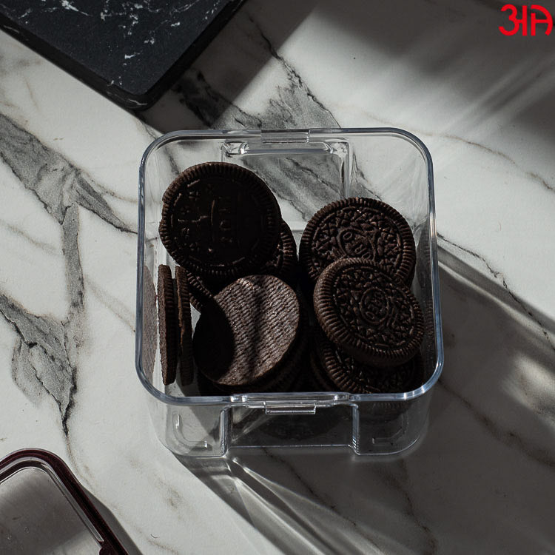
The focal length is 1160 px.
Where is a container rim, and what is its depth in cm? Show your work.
Position in the image: (290, 396)
Edge pixels: (234, 129), (339, 402)
Span in pixels = √((339 - 234)² + (402 - 129)²) = 292 px
Actual span ≈ 10.4 cm
Distance = focal length × actual span / span in pixels = 1160 × 10.4 / 292 = 41.3 cm
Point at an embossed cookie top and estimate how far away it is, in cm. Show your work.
Position in the image: (219, 220)
Edge pixels: (163, 206), (278, 234)
Span in pixels = √((278 - 163)² + (234 - 206)²) = 118 px
Actual span ≈ 4.5 cm
Distance = focal length × actual span / span in pixels = 1160 × 4.5 / 118 = 44.2 cm
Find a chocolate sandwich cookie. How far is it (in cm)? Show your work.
Position in the image: (168, 325)
Edge pixels: (165, 264), (169, 384)
Span in pixels = √((169 - 165)² + (384 - 264)²) = 120 px
Actual span ≈ 4.3 cm
Distance = focal length × actual span / span in pixels = 1160 × 4.3 / 120 = 41.6 cm
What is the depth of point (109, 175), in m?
0.507
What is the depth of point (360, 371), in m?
0.423
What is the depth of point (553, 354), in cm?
46.7
